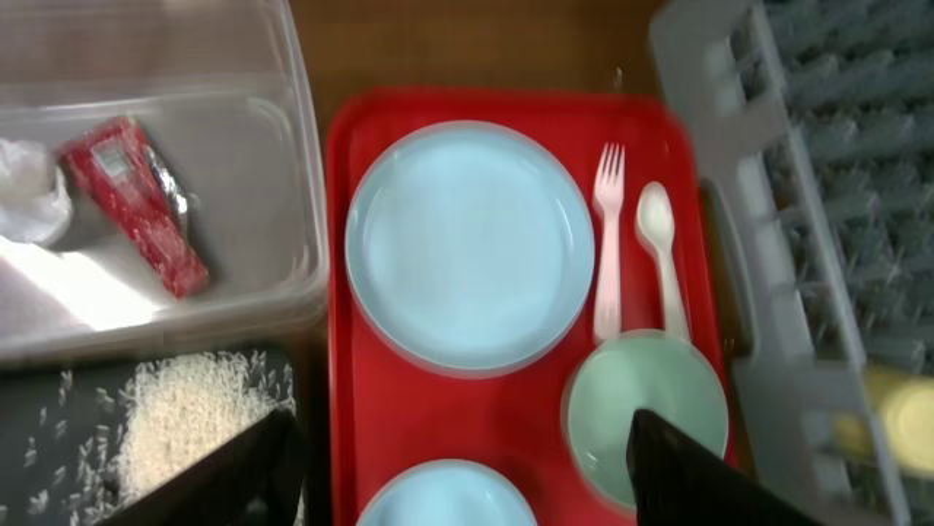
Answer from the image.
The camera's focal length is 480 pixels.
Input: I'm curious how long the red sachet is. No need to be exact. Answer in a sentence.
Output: The object referred to as the red sachet is roughly 14 centimeters long.
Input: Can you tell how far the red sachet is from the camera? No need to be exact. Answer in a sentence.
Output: The camera sees the red sachet at a depth of 32 centimeters.
